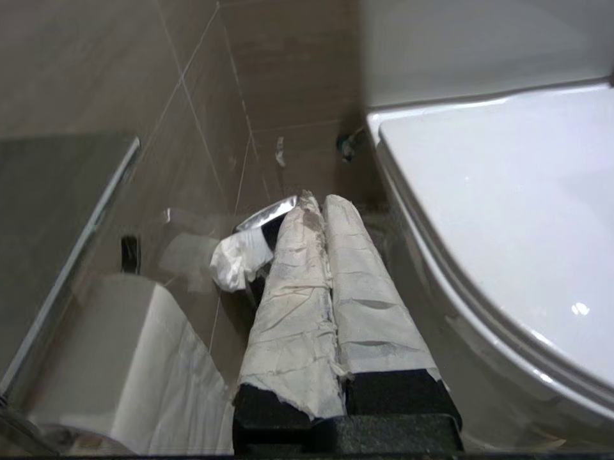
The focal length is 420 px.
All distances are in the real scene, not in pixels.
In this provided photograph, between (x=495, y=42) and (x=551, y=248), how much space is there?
0.38 m

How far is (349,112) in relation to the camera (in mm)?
1047

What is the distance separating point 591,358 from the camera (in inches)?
14.67

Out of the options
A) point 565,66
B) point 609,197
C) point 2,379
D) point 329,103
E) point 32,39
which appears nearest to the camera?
point 2,379

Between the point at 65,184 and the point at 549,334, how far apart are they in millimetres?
409

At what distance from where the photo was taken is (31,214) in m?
0.19

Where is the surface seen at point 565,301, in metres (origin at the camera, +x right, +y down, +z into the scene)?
(0.247, 0.069, 0.412)

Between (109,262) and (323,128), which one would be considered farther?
(323,128)

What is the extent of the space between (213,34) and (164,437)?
0.74 m

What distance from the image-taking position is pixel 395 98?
2.416ft

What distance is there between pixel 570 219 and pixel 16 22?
0.55 meters

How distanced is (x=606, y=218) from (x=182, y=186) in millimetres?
519

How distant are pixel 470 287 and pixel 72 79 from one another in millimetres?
428

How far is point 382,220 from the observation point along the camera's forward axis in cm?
116.6

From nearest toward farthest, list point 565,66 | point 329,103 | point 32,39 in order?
1. point 32,39
2. point 565,66
3. point 329,103

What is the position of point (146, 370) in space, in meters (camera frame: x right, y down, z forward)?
(-0.100, 0.088, 0.251)

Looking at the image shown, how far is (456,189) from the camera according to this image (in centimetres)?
54.1

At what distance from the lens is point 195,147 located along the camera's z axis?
25.33 inches

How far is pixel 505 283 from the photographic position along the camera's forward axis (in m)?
0.43

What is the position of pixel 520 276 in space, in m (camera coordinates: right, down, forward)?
(0.217, 0.048, 0.437)

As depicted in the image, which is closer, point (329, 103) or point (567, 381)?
point (567, 381)

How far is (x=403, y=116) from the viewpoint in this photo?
2.404ft

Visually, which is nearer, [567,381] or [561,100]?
[567,381]
